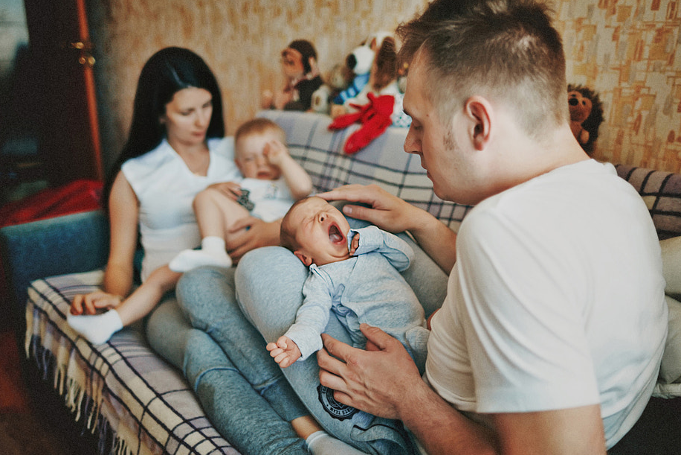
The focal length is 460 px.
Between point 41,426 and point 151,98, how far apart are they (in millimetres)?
1241

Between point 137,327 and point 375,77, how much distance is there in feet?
4.12

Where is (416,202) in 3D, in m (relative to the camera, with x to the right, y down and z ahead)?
(0.24, -0.08, 1.47)

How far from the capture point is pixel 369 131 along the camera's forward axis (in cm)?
165

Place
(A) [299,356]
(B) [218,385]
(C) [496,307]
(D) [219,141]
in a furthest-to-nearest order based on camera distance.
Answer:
(D) [219,141] > (B) [218,385] > (A) [299,356] > (C) [496,307]

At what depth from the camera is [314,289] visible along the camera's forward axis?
1009 millimetres

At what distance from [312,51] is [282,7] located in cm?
42

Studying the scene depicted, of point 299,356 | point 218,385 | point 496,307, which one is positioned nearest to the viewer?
point 496,307

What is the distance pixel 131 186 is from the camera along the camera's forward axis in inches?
66.7

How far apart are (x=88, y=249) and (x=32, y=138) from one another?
75.2 inches

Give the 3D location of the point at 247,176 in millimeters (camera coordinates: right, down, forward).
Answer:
(-377, -209, 1859)

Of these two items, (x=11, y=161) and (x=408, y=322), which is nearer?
(x=408, y=322)

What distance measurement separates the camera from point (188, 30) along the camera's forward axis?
9.56 feet

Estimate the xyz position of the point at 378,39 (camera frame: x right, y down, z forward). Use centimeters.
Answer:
(15, -73, 177)

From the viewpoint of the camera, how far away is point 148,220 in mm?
1727

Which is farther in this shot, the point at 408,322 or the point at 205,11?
the point at 205,11

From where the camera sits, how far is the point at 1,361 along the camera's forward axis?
6.59 feet

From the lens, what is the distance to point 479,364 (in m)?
0.59

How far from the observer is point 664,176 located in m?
1.09

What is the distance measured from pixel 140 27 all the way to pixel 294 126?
1961 mm

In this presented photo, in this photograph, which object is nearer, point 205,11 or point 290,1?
point 290,1

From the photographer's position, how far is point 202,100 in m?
1.70

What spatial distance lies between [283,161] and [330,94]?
527 mm
